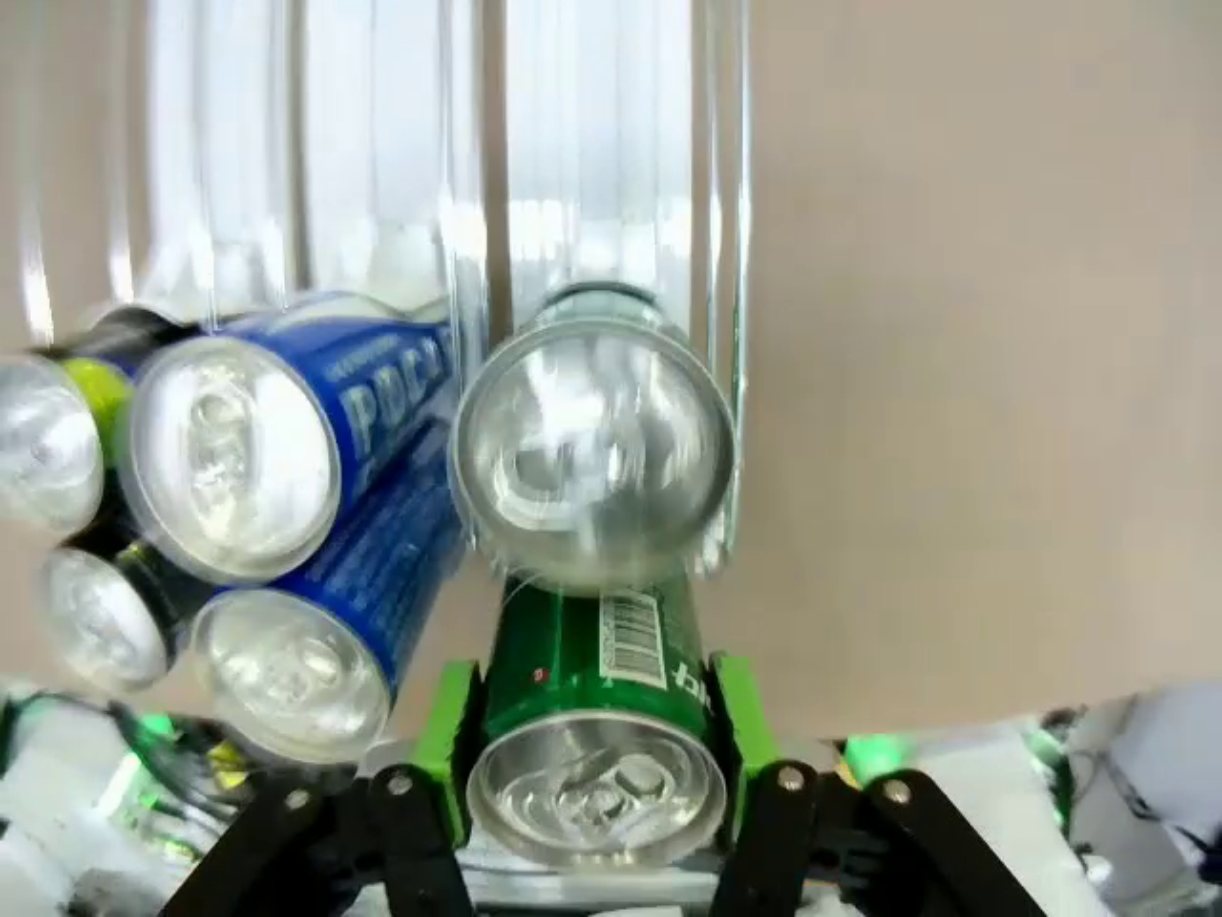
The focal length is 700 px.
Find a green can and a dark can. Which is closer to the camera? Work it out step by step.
Green can: pixel (596, 774), depth ≈ 11.3 cm
Dark can: pixel (65, 392), depth ≈ 13.6 cm
Compare the depths: 11.3 < 13.6
Answer: green can
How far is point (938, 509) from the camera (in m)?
0.284
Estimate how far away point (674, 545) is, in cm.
14.1
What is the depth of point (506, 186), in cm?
23.0
